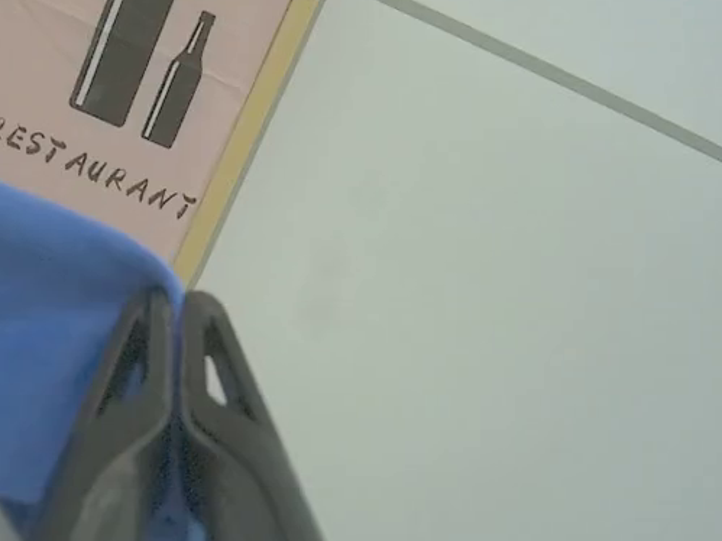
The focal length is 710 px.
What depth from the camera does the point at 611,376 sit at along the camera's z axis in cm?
87.3

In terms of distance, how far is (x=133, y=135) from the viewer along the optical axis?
1.696 feet

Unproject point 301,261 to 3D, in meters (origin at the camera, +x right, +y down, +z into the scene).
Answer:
(-0.061, -0.009, 0.754)

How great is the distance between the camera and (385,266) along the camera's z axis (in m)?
0.777

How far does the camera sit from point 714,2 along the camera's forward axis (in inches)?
30.88

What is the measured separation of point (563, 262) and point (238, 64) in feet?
1.443

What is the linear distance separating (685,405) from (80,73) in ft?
2.431

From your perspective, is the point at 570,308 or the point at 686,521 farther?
the point at 686,521

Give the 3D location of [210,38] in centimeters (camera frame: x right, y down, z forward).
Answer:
(-10.7, -17.1, 51.0)

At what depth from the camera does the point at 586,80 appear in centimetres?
77.4

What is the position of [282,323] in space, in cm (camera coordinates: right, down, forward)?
(-8.2, 5.7, 76.8)

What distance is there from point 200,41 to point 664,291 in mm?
577

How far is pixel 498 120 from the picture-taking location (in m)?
0.762

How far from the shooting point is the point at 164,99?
1.688ft

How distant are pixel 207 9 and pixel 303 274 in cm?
32.4

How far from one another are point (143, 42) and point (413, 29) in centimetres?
30.3

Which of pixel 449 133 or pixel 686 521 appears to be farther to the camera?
pixel 686 521

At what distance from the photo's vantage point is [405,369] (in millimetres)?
815

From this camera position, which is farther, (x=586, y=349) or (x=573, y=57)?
(x=586, y=349)

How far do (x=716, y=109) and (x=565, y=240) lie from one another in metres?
0.192

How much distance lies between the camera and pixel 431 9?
715mm
